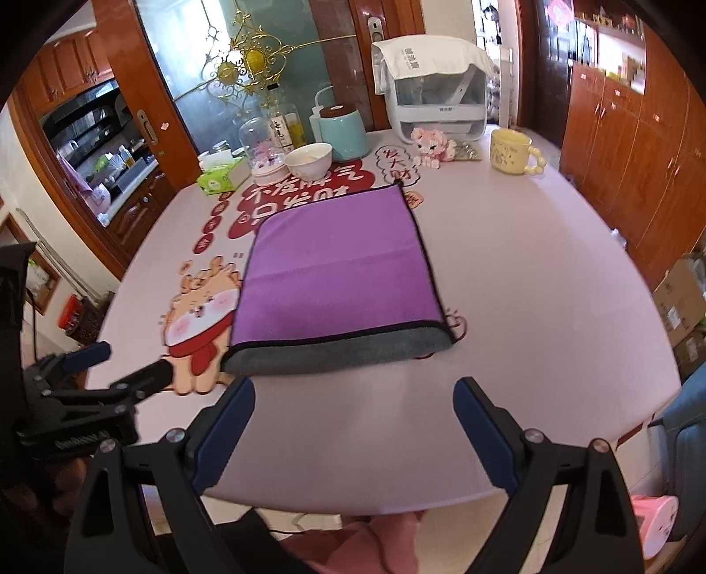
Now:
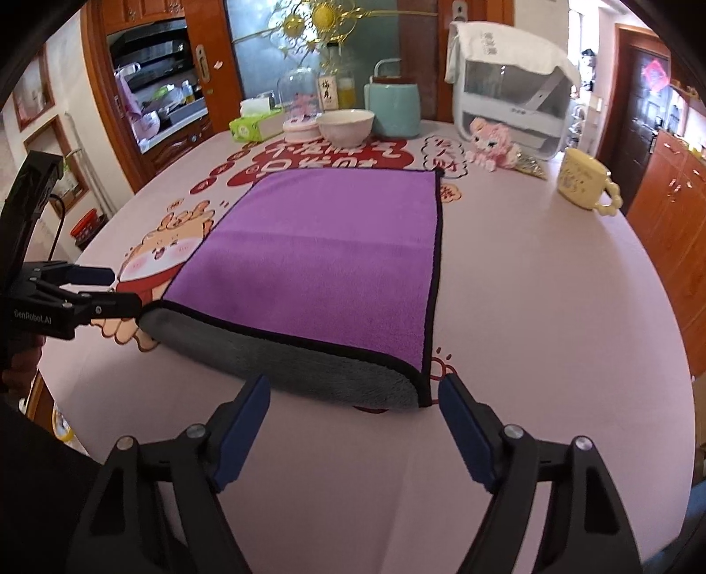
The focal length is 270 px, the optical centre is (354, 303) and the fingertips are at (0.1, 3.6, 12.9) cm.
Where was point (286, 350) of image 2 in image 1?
[360, 340]
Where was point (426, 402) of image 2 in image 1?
[455, 339]
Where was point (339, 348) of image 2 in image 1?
[393, 326]
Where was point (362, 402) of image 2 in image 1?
[419, 353]
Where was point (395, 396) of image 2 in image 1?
[438, 341]
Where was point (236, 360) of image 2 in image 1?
[331, 360]
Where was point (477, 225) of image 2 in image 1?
[442, 218]
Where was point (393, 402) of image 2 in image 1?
[438, 344]
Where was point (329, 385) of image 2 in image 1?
[396, 350]
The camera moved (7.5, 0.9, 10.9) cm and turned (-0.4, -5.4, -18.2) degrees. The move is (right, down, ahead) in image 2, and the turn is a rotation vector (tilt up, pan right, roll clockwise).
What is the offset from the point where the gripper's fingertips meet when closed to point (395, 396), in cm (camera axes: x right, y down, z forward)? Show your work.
Match in image 1: (438, 341)
Lens distortion: small
With the camera's turn undone = (438, 341) rotated by (0.4, 5.4, 18.2) degrees = (450, 369)
Shift in x = 450 − 395 = 55 px
Pixels from centre = 450 − 354 = 96 px
Depth = (focal length × move right − pixels from centre × move ahead) / shift = (270 × 7.5 − 96 × 10.9) / 55 = (2025 − 1046.4) / 55 = 978.6 / 55 = 17.8 cm
Right of the camera ≈ 2.8 cm
Down from the camera ≈ 6.5 cm
From the fingertips = (right, down, depth) − fingertips = (2.8, 6.5, 17.8) − (0.1, 3.6, 12.9) = (2.7, 2.9, 4.9) cm
Between the fingers? no
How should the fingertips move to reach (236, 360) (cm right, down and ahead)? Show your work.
Match in image 1: (331, 360)
Lens distortion: too large to triangulate
Estimated depth ≈ 19.7 cm
Right of the camera ≈ -9.3 cm
Down from the camera ≈ 4.5 cm
From the fingertips = (right, down, depth) − fingertips = (-9.3, 4.5, 19.7) − (0.1, 3.6, 12.9) = (-9.4, 0.9, 6.8) cm
Between the fingers? no
